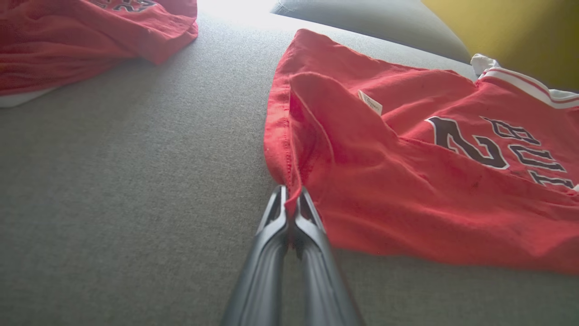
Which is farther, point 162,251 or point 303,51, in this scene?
point 303,51

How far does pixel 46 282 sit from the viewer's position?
9.1cm

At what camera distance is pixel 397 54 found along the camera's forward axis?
30.1 centimetres

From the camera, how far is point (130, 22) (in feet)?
0.55

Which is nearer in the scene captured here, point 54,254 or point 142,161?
point 54,254

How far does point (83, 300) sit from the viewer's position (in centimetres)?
9.1

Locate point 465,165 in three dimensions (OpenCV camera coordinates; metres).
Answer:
(0.126, 0.006, 0.154)

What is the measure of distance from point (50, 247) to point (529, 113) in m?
0.40

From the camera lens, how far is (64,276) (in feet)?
0.31

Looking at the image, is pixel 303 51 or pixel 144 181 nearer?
pixel 144 181

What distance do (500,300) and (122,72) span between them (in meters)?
0.30

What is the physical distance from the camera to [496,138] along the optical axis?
193 millimetres

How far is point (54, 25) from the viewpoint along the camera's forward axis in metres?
0.15

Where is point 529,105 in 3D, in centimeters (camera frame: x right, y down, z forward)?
(26.2, -5.5, 22.6)

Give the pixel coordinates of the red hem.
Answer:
[290, 149]

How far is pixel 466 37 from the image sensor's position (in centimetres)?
62.5

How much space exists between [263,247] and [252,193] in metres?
0.06

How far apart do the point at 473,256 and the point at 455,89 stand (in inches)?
6.98
